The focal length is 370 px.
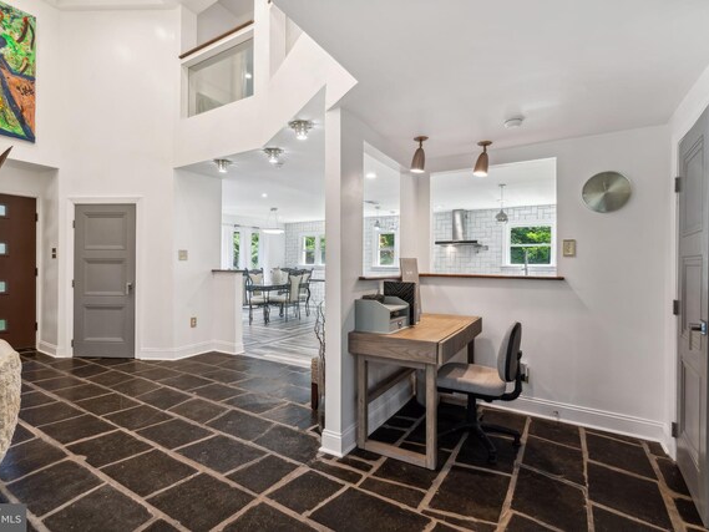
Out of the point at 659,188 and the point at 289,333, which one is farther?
the point at 289,333

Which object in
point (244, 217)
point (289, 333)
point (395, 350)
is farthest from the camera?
point (244, 217)

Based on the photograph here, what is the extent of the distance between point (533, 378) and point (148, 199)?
442cm

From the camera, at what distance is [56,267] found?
4331 millimetres

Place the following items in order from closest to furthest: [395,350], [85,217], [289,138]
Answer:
[395,350]
[289,138]
[85,217]

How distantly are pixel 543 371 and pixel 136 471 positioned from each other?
9.50 ft

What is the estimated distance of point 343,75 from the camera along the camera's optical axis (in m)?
2.19

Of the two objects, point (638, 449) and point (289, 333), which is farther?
point (289, 333)

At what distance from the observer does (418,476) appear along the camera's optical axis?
2111 millimetres

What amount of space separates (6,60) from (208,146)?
229 cm

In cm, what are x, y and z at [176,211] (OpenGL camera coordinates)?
(-213, 65, -434)

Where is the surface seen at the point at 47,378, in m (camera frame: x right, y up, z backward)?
(-3.04, -1.11, -3.55)

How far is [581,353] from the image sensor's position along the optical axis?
2.87m

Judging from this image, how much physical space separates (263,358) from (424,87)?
3.56m

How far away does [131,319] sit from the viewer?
4.33 m

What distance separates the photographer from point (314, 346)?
5.12 m

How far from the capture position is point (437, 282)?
11.1 feet

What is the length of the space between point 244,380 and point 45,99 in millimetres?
4020

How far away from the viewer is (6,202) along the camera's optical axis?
4279 mm

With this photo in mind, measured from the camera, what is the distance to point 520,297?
3.08 m

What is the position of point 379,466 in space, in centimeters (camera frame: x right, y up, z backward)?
(14, -119, -221)

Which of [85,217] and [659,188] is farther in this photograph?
[85,217]

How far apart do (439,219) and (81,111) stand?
690cm
